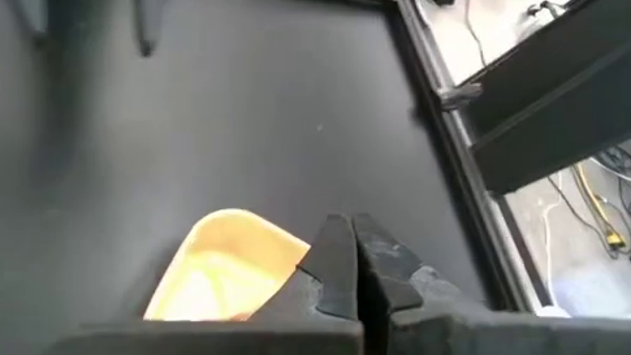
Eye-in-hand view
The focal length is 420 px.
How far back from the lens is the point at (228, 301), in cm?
28.8 cm
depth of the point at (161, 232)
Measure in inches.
11.6 in
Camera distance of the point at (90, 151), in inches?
11.4 in
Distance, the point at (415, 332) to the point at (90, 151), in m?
0.292 m
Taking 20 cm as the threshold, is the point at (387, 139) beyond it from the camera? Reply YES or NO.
YES
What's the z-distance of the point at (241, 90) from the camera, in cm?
37.9 cm
